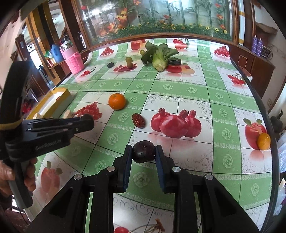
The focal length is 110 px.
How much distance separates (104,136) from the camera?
7.46 inches

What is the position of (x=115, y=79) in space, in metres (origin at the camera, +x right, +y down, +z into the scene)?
(-0.080, -0.122, 0.310)

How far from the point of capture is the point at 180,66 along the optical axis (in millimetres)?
302

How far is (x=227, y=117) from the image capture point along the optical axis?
0.16 meters

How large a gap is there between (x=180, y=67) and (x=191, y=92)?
0.428 ft

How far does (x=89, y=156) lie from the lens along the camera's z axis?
0.551ft

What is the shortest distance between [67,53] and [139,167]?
56.2 centimetres

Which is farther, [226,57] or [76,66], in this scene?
[76,66]

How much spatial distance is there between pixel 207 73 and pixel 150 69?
174 mm

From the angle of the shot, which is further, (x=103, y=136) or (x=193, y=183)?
(x=103, y=136)

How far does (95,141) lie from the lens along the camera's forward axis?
0.18 metres

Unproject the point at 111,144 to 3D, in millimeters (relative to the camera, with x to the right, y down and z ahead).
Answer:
(-51, 42, 176)

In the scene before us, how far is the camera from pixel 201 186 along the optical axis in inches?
2.37

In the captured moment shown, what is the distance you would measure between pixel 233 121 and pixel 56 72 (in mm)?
2442

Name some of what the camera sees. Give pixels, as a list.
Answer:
- small orange [263,141]

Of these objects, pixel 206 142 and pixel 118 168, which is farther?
pixel 206 142

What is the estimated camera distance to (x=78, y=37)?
1044 millimetres

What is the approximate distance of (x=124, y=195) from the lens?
0.401ft
